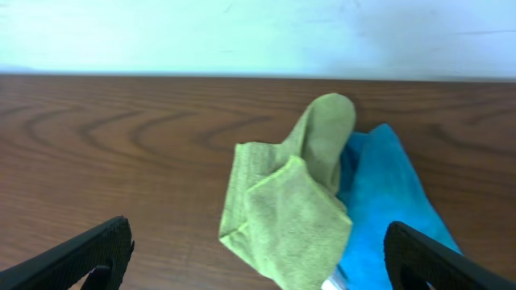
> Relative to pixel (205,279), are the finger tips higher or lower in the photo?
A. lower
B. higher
B
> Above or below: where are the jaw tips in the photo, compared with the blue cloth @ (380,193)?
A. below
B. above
A
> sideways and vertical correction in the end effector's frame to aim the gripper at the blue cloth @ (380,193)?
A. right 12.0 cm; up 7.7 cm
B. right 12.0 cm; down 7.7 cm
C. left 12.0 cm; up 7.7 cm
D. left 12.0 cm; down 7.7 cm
B
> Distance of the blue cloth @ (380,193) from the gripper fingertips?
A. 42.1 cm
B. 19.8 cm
B
